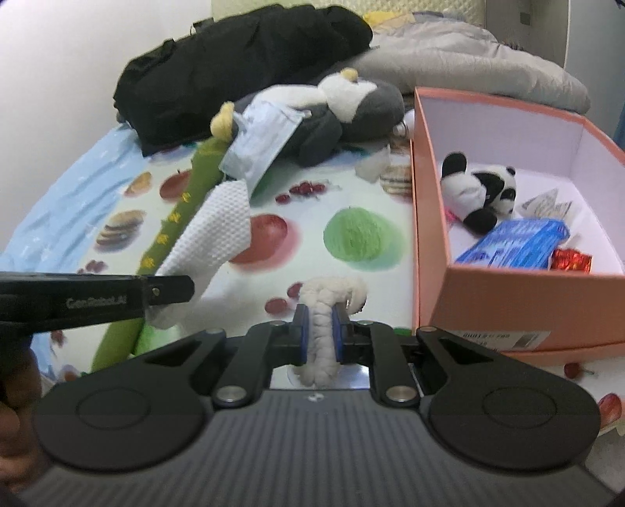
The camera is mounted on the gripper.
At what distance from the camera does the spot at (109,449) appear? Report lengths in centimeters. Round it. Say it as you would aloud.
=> Three centimetres.
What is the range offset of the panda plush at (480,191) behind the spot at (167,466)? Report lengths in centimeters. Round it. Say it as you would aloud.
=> Twenty-six centimetres.
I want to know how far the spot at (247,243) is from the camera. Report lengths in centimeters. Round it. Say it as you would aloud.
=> Twenty-one centimetres.
